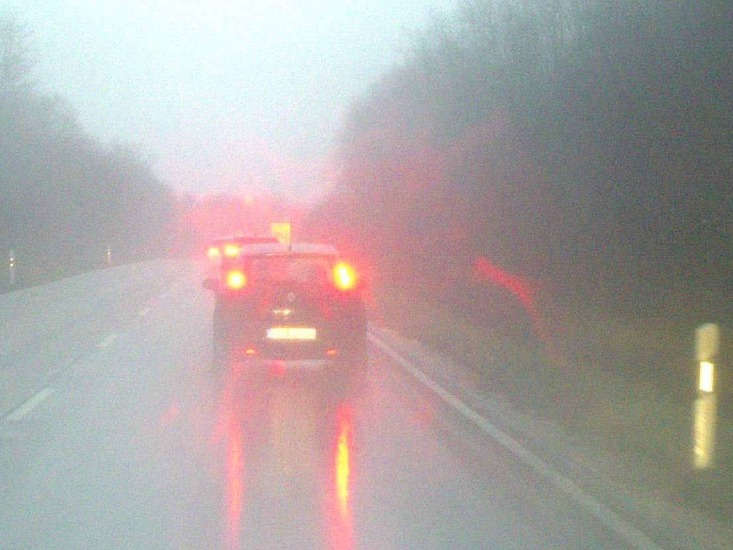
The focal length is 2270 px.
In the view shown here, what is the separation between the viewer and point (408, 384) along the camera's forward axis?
23415 millimetres

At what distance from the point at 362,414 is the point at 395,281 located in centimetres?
141

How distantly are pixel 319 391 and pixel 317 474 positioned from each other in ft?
2.84

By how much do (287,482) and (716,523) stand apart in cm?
1129

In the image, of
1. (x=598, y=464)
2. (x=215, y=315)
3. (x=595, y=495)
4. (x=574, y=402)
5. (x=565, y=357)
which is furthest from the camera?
(x=565, y=357)

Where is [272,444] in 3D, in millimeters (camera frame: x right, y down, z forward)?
(-970, 1730, 23446)

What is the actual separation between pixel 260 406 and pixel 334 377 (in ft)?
2.71

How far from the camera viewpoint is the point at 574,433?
59.9 ft

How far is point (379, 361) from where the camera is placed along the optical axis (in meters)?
23.5

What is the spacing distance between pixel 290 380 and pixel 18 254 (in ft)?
137

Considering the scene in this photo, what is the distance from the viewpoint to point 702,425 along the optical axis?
47.7 feet

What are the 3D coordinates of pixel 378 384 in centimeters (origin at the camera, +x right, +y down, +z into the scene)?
(12, 112, 2349)

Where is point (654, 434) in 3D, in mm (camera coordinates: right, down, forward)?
(2242, 1233, 17865)

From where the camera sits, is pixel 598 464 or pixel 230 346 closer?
pixel 598 464

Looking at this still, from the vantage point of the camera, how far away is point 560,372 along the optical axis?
24306 millimetres

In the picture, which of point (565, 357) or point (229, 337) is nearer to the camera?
point (229, 337)

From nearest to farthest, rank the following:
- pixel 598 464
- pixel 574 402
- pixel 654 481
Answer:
pixel 654 481 → pixel 598 464 → pixel 574 402

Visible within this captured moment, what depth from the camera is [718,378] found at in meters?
14.5

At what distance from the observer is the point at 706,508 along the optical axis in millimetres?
13498

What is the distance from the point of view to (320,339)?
23.5m

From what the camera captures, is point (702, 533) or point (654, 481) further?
point (654, 481)

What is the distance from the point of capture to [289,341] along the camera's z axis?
77.0ft

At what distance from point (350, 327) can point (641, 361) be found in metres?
9.27
